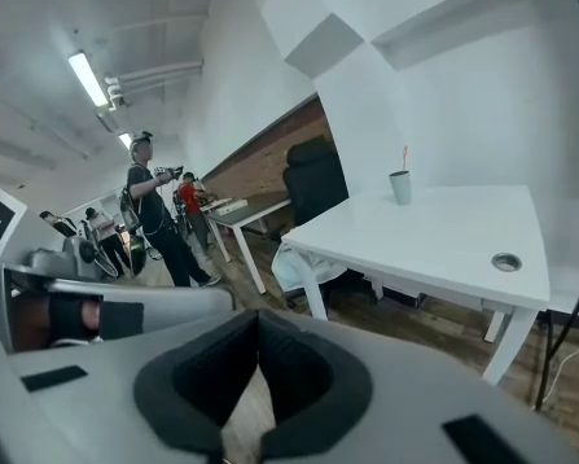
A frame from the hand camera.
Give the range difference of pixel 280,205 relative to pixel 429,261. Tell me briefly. Pixel 280,205 is more remote from the camera than pixel 429,261 by 1.31 metres.
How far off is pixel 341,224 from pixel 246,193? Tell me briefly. A straight line from pixel 246,193 to pixel 341,224 would be 2.51 metres long.
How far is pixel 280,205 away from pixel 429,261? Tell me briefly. In the real scene, pixel 280,205 and pixel 429,261 are separated by 1.40 metres, point to point.
